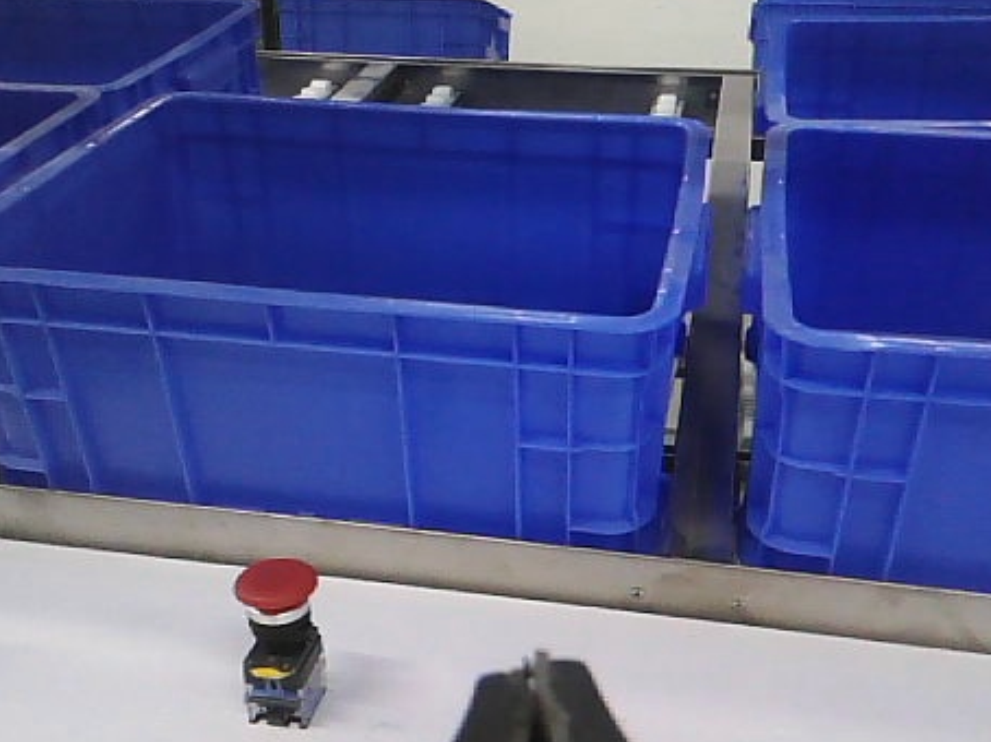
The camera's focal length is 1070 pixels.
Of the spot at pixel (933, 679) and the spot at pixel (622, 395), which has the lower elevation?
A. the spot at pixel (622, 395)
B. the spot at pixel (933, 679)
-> B. the spot at pixel (933, 679)
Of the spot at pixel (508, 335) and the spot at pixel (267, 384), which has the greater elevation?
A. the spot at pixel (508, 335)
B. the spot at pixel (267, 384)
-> A. the spot at pixel (508, 335)
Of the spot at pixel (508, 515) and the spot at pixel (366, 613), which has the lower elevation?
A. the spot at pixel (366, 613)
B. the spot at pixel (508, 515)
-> A. the spot at pixel (366, 613)
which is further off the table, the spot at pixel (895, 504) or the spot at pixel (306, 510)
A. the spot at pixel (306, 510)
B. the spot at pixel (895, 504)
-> B. the spot at pixel (895, 504)
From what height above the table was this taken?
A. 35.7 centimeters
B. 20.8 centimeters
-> A. 35.7 centimeters
